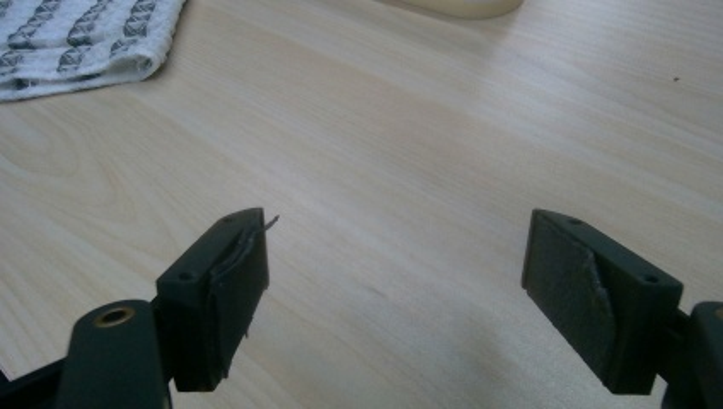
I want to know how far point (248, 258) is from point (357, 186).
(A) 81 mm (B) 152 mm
A
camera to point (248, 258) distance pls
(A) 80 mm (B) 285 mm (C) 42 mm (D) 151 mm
A
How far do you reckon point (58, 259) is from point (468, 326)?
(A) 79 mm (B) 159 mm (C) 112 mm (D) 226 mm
B
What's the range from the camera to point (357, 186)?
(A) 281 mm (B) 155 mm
B
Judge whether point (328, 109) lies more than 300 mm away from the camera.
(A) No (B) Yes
A
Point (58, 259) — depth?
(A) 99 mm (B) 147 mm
B
